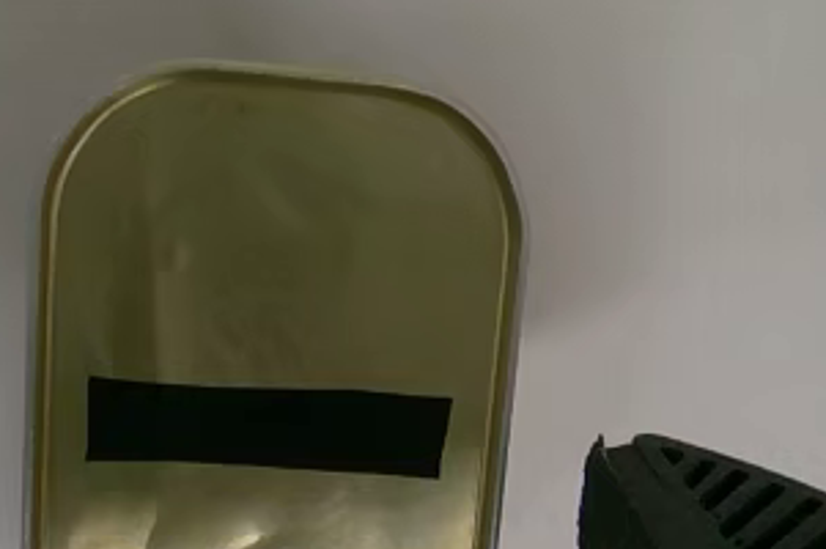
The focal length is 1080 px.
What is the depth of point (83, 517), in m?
0.13
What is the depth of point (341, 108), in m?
0.12
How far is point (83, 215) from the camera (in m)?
0.12
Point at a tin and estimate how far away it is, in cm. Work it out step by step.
Location: (278, 278)
Opposite edges: (32, 467), (498, 499)
Span in the image = sqrt((498 - 32)^2 + (499 - 467)^2) = 467 px
True span ≈ 5.7 cm
Depth = focal length * true span / span in the image = 1080 * 5.7 / 467 = 13.2 cm
